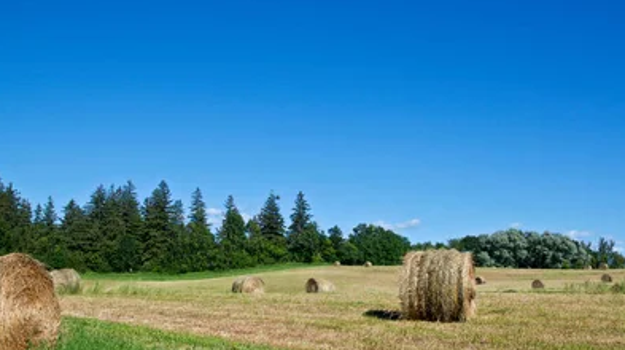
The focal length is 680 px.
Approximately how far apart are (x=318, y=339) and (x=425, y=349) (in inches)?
93.1

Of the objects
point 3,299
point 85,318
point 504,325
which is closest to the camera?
point 3,299

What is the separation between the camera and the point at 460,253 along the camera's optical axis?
1775 cm

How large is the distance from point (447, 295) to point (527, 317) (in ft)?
7.03

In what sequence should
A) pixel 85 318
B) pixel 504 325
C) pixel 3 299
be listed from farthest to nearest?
pixel 85 318 → pixel 504 325 → pixel 3 299

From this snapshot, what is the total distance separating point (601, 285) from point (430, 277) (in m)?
17.3

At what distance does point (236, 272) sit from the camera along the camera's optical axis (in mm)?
73355

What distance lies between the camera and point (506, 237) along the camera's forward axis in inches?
3072

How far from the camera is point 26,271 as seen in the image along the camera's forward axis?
12393 mm

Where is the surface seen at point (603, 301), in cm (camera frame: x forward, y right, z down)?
(2149, 933, 406)

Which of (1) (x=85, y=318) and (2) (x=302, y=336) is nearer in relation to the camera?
(2) (x=302, y=336)

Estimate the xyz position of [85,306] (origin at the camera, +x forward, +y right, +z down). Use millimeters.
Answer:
(24124, -7847, 4542)

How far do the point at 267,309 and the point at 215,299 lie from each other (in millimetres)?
5920

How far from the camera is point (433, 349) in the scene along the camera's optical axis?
460 inches

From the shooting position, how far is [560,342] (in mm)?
12248

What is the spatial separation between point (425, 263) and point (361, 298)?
9.45 metres

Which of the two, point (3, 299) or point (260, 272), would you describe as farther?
point (260, 272)

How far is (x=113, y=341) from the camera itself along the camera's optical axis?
12.5 metres

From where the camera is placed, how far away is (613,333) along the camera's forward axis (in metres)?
13.5

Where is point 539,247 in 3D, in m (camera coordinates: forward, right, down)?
(76.91, 26.01, 8.29)

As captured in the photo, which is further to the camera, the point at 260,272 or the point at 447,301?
the point at 260,272

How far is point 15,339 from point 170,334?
3167 mm

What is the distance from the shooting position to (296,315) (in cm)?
1831
